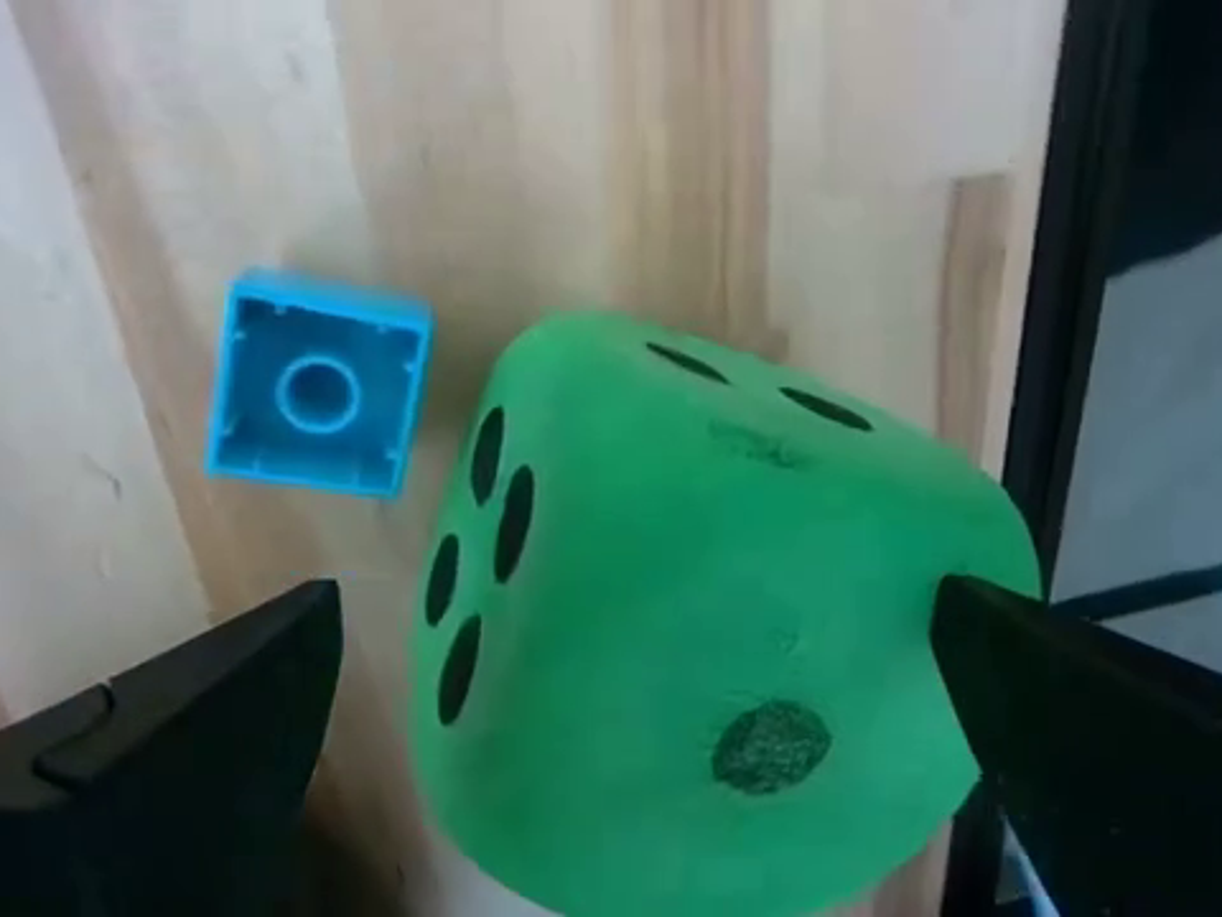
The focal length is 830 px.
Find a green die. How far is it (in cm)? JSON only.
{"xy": [701, 625], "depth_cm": 10.0}
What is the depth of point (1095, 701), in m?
0.077
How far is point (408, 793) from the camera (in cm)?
19.8
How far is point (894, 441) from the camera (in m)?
0.126
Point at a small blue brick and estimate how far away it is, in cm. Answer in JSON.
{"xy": [319, 385], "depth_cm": 13.3}
